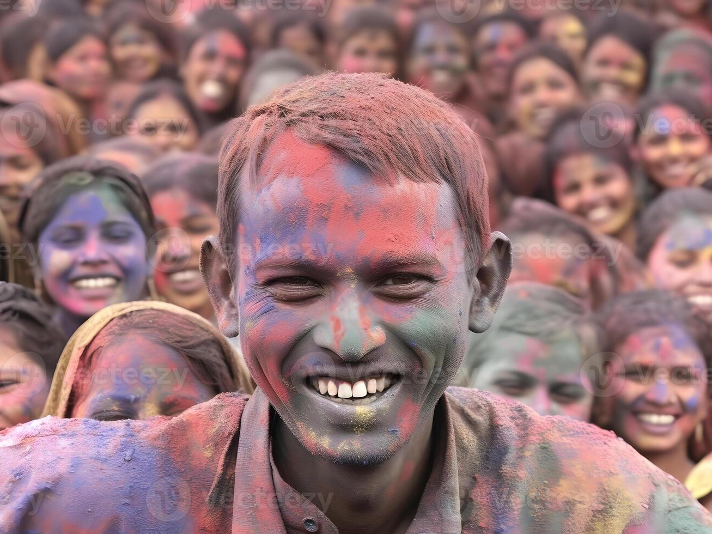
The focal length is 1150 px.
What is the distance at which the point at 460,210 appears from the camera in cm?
250

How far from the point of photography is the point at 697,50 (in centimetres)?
929

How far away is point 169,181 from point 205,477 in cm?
420

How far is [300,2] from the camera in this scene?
34.4ft

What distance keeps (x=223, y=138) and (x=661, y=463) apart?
11.4ft

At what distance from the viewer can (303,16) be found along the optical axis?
1000 centimetres

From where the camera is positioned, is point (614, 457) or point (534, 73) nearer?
point (614, 457)

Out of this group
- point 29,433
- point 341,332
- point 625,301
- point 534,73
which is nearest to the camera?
point 341,332

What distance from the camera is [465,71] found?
947 centimetres

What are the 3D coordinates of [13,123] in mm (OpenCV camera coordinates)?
(-2209, -927, 7396)

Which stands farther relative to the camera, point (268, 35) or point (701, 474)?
point (268, 35)

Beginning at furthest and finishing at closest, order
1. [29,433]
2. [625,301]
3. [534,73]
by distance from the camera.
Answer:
1. [534,73]
2. [625,301]
3. [29,433]

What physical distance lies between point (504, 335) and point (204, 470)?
2876 millimetres

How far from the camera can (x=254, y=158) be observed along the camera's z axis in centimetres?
246

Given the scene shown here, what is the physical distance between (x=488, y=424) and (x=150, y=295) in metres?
3.23

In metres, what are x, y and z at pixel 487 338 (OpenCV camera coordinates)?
(0.61, 0.33, 5.33)

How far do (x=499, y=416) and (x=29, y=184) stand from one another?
3.80m

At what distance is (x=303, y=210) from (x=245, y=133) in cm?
31

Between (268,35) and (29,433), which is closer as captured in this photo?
(29,433)

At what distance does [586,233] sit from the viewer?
6.89 metres

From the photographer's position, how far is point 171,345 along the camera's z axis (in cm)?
395

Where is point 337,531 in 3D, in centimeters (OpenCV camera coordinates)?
(-4, 57, 247)

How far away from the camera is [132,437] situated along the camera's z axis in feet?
8.78
